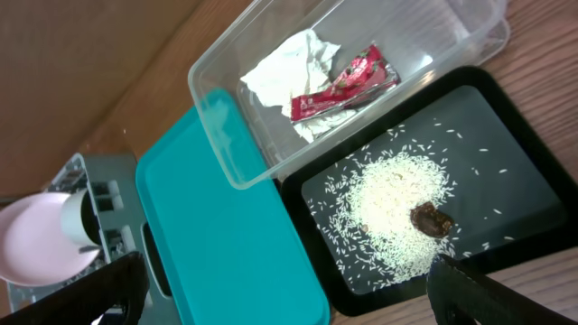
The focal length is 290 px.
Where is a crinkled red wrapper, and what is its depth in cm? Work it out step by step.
Pixel: (370, 76)
Edge pixels: (302, 120), (387, 62)
Size in pixels = sqrt((387 - 302)^2 + (120 - 62)^2) = 103 px
Physical size ≈ 12.0 cm
Distance from the camera = focal length * physical size / size in pixels = 290 * 12.0 / 103 = 33.8 cm
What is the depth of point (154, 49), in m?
0.58
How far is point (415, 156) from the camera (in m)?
0.34
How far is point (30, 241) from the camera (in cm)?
57.3
